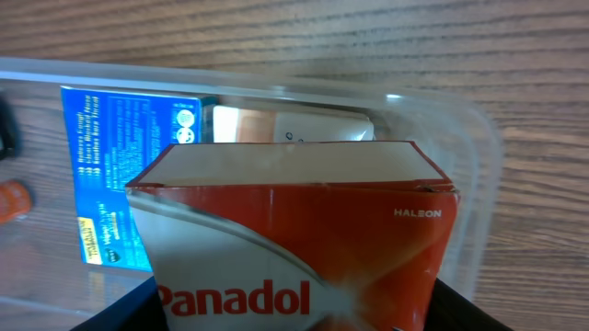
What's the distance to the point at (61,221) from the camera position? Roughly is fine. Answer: 23 cm
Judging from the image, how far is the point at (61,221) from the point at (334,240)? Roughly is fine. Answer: 25 cm
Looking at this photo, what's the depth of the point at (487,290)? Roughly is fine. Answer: 20 cm
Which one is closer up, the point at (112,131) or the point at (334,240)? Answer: the point at (334,240)
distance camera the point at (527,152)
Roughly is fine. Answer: 17 cm
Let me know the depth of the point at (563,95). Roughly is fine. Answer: 16 cm
